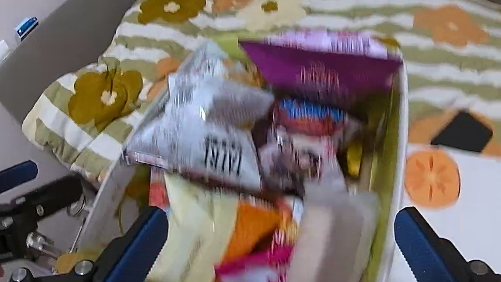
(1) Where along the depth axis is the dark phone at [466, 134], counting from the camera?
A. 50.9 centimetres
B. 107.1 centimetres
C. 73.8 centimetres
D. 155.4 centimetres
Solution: A
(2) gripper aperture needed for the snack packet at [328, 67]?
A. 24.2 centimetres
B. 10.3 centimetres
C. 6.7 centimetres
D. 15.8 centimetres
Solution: C
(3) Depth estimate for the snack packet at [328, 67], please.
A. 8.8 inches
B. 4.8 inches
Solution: A
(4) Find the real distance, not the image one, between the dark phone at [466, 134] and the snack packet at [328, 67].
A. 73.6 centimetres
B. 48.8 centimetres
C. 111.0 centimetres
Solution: B
